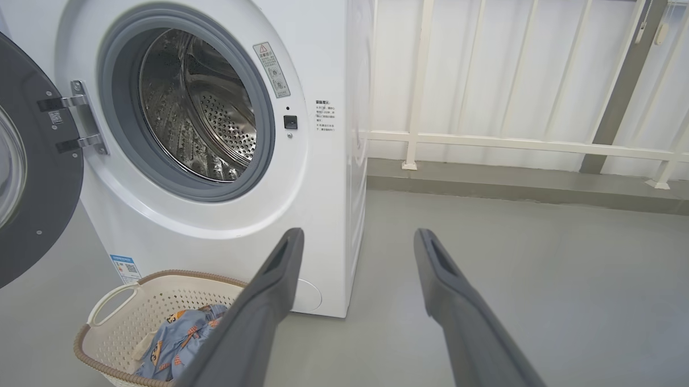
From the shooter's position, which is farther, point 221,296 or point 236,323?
point 221,296

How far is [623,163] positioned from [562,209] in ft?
1.344

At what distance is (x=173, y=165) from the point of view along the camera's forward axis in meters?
0.584

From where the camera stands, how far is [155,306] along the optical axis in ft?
1.945

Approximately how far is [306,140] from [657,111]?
138.6 cm

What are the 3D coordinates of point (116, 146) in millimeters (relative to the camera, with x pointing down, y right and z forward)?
(-89, -429, 521)

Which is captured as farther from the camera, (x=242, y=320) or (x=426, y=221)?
(x=426, y=221)

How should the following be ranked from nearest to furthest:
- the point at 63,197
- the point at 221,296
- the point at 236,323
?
the point at 236,323, the point at 63,197, the point at 221,296

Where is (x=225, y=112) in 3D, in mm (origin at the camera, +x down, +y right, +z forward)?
(-221, -323, 761)

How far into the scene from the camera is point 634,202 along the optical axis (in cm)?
105.2

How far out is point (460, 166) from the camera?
4.440 feet

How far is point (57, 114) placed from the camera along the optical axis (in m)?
0.449

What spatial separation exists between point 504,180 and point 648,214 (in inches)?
21.78

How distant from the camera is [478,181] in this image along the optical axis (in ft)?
3.926

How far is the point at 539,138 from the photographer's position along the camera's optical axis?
118.4 cm

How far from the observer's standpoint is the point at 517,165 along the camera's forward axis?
4.338 feet

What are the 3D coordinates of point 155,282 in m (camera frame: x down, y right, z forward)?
(0.186, -0.396, 0.588)

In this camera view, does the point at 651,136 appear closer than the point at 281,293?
No

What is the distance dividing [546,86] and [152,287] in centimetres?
145.9

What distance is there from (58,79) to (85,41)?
0.294 ft

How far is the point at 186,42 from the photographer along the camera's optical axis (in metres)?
0.665

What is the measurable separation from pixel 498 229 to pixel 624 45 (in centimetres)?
81.8

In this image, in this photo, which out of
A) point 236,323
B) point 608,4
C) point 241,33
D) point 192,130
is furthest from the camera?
point 608,4
